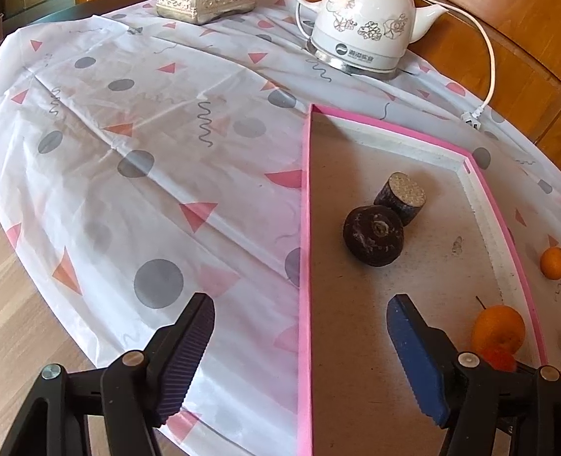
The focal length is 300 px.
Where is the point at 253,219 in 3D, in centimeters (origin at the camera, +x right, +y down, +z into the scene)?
(-1.8, -0.5, 20.6)

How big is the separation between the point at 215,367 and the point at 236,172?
142 millimetres

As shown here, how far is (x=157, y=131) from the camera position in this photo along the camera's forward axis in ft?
0.788

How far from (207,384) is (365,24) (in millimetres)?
429

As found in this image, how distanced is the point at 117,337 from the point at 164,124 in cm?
18.1

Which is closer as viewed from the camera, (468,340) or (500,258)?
(468,340)

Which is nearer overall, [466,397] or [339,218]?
[466,397]

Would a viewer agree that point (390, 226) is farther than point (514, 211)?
No

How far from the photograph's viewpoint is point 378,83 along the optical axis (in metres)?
0.364

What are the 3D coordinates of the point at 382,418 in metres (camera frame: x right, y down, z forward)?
(0.056, 0.109, 0.141)

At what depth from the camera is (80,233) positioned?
175mm

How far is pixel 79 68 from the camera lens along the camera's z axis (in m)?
0.285

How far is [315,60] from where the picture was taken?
0.374m

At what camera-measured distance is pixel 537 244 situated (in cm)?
27.4

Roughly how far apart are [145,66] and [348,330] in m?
0.356

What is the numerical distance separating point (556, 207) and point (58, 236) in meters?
0.592

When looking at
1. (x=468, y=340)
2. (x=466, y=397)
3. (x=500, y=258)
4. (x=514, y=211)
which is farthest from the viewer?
(x=514, y=211)

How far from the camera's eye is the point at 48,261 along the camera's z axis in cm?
17.3

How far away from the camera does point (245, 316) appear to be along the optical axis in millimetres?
166

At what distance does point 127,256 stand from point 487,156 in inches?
16.06

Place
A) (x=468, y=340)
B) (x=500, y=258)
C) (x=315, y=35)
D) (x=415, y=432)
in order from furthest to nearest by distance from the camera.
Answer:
(x=315, y=35), (x=500, y=258), (x=468, y=340), (x=415, y=432)

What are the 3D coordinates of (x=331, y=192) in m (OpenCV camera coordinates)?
(0.039, -0.027, 0.233)

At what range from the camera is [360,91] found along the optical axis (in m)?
0.330
